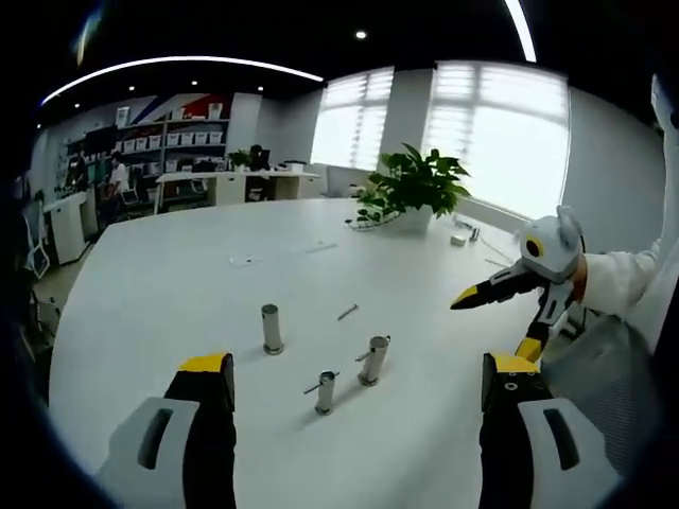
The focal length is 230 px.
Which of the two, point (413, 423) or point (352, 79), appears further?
point (352, 79)

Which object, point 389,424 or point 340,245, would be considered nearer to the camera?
point 389,424

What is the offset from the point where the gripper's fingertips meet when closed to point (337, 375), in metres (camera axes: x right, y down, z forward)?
(-0.023, 0.081, 0.124)

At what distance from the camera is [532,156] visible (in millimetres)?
1591

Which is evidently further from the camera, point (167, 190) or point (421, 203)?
point (167, 190)

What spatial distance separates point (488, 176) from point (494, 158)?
22.5 cm

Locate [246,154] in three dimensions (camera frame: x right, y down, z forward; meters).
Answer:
(-1.580, -1.526, 2.769)

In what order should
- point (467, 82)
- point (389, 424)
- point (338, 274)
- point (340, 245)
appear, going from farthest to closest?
1. point (467, 82)
2. point (340, 245)
3. point (338, 274)
4. point (389, 424)

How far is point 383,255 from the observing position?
0.62 metres

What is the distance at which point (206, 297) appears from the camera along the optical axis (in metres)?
0.32

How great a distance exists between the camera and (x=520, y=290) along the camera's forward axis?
0.24 metres

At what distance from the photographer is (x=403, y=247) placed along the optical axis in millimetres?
707

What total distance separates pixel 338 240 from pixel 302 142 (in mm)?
4396

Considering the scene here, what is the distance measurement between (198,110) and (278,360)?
18.747 ft

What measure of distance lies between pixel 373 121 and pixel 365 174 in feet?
5.61

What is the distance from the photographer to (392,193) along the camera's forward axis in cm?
84.5

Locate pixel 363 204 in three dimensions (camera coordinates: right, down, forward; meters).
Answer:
(0.055, -0.323, 1.316)

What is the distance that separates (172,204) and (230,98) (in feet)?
9.12

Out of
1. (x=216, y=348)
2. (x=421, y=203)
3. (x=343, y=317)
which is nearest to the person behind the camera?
(x=216, y=348)

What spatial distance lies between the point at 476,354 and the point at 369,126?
3517 mm

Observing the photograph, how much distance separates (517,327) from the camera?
0.37 metres

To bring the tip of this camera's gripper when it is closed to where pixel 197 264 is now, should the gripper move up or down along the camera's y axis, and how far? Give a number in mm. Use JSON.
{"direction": "up", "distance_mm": 44}

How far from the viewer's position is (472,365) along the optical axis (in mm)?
273

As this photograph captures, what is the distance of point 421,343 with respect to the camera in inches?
12.35

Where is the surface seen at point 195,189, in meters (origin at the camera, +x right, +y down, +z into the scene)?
(-3.021, -1.312, 3.346)

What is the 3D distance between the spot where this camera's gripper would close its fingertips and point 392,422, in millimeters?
140

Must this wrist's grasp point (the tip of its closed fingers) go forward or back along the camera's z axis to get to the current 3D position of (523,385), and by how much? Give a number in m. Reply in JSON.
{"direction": "back", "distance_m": 0.050}
